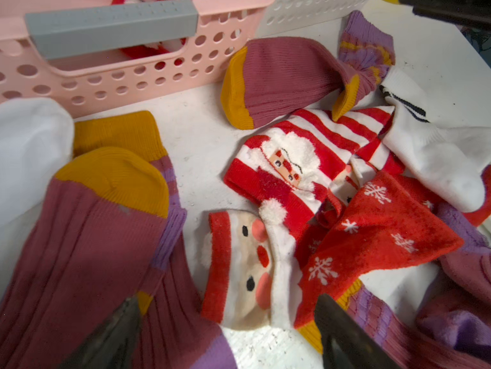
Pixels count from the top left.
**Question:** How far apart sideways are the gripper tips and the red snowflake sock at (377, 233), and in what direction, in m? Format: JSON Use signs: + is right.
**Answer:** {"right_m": 0.112}

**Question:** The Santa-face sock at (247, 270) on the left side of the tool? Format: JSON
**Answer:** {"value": false}

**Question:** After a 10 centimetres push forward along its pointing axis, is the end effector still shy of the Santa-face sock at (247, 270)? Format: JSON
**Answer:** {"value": false}

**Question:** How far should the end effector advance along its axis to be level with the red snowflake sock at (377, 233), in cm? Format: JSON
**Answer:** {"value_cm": 6.2}

